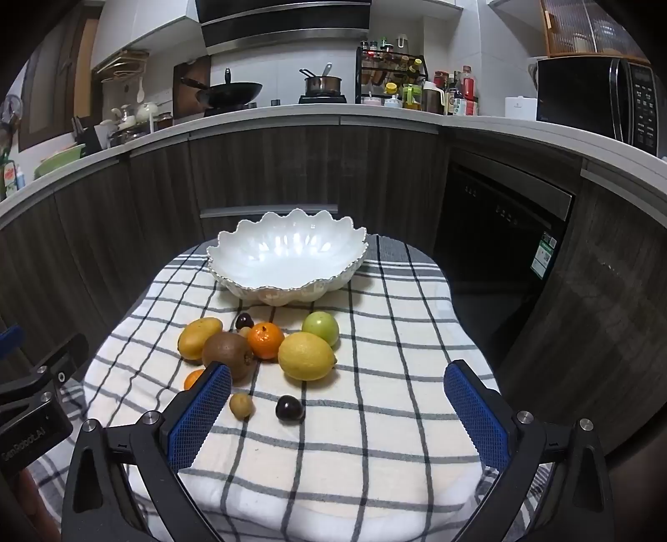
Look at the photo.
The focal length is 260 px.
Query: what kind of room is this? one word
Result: Kitchen
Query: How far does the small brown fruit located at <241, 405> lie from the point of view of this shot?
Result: About 229 millimeters from the camera.
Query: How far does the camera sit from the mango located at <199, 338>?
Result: The depth is 287 millimeters.
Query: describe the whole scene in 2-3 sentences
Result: A table covered with a checked cloth holds an empty white scalloped bowl and a loose group of fruit. Behind it are dark wood-look cabinets with a counter carrying pans, bottles and a black microwave. Two gripper fingers with blue pads reach in from the bottom of the view.
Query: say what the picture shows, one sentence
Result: A gripper's view of assorted fruit in front of an empty white bowl on a cloth-covered table.
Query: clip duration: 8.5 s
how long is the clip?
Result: The clip is 8.5 s long.
